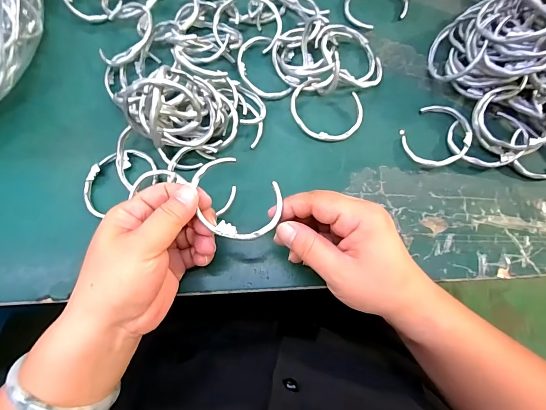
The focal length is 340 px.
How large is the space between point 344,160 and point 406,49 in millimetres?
142

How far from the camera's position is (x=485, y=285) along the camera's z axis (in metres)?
1.007

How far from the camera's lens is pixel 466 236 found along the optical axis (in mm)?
295

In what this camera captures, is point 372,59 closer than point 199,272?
No

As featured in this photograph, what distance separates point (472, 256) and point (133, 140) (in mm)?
319

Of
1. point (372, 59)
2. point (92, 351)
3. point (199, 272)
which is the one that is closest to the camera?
point (92, 351)

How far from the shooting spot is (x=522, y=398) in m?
0.225

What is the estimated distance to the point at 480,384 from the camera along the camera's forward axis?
0.233 metres

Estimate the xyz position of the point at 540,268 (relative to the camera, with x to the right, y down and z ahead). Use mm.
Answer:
(229, 55, 289)

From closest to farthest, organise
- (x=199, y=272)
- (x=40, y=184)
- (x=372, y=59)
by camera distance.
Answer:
(x=199, y=272) → (x=40, y=184) → (x=372, y=59)

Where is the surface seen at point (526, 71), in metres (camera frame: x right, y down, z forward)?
(0.209, -0.109, 0.281)

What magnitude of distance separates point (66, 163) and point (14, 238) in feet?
0.253

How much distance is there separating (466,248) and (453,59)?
0.184 m

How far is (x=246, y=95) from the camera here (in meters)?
0.327

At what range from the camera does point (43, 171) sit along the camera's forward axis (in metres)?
0.312

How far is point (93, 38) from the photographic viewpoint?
13.96 inches

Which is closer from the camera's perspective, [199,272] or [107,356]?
[107,356]

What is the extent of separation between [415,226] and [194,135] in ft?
0.701

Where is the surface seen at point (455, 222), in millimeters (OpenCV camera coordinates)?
(160, 16, 298)

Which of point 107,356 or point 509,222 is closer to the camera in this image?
point 107,356

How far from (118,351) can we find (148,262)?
0.064m

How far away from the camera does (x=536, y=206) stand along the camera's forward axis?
303 mm

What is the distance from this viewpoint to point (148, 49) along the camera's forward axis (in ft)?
1.120
